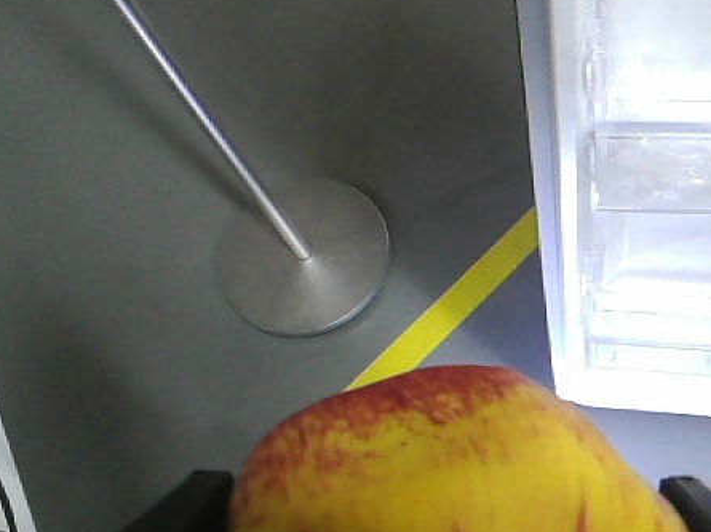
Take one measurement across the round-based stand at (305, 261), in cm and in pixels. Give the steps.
Real size ≈ 27.5 cm
Edges: (230, 301), (383, 222)
Apparent size = sqrt((383 - 230)^2 + (301 - 222)^2) = 172 px
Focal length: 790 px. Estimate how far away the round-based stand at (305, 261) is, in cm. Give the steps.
Distance from the camera = focal length * real size / apparent size = 790 * 27.5 / 172 = 126.3 cm
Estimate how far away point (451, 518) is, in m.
0.087
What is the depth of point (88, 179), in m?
1.425
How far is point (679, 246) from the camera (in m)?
0.633
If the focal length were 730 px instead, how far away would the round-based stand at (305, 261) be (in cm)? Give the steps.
Distance from the camera = focal length * real size / apparent size = 730 * 27.5 / 172 = 116.7 cm
